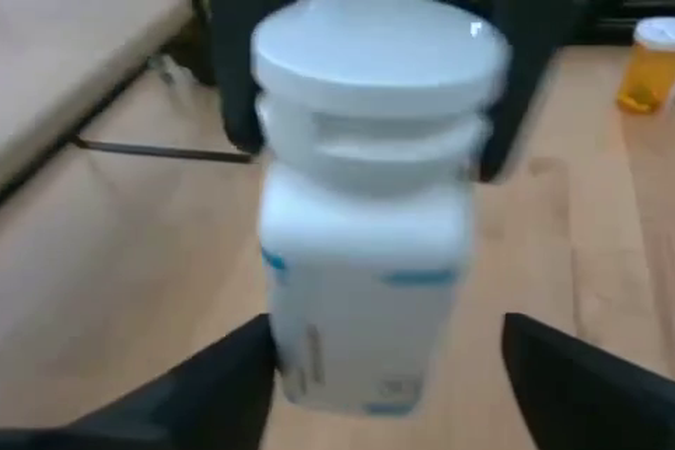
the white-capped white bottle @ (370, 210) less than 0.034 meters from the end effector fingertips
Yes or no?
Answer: no
